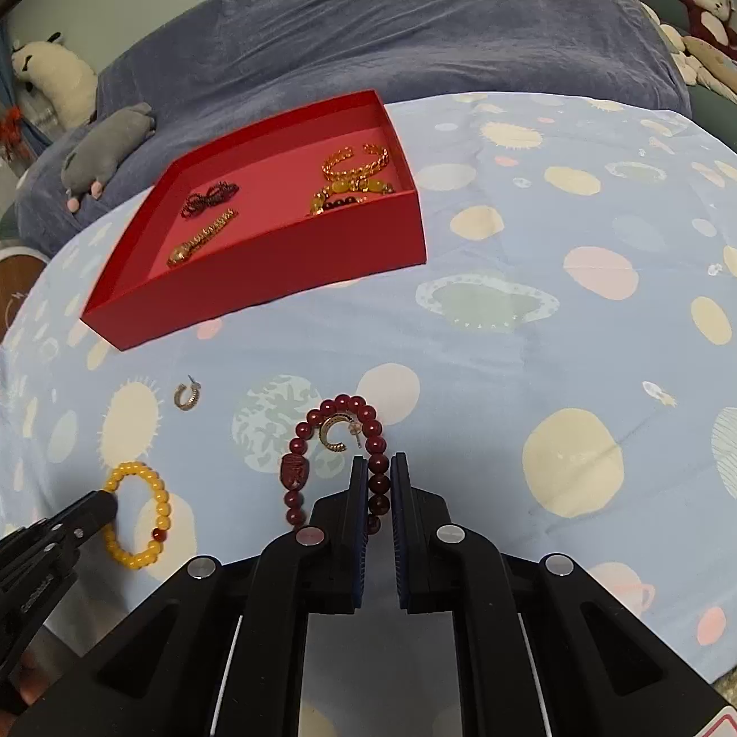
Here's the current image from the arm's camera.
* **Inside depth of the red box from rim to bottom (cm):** 4.8
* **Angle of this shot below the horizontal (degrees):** 57
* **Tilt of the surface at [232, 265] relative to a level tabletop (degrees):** 88
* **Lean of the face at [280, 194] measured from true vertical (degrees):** 89
